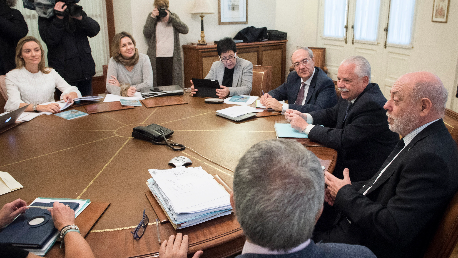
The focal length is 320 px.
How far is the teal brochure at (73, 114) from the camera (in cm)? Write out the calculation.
Edge pixels: (54, 114), (88, 114)
Actual size ~ 27.5 cm
Apparent size = 88 - 54 = 34 px
Depth = focal length * actual size / apparent size = 320 * 27.5 / 34 = 258.8 cm
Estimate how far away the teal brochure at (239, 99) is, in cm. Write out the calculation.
Edge pixels: (228, 101), (249, 97)
Actual size ~ 20.4 cm
Apparent size = sqrt((249 - 228)**2 + (101 - 97)**2) = 21 px
Depth = focal length * actual size / apparent size = 320 * 20.4 / 21 = 310.9 cm
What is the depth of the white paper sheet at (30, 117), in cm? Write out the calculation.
Edge pixels: (15, 121), (42, 113)
Actual size ~ 22.2 cm
Apparent size = sqrt((42 - 15)**2 + (121 - 113)**2) = 28 px
Depth = focal length * actual size / apparent size = 320 * 22.2 / 28 = 253.7 cm
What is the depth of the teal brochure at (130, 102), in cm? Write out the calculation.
Edge pixels: (120, 102), (140, 103)
Actual size ~ 18.5 cm
Apparent size = sqrt((140 - 120)**2 + (103 - 102)**2) = 20 px
Depth = focal length * actual size / apparent size = 320 * 18.5 / 20 = 296.0 cm
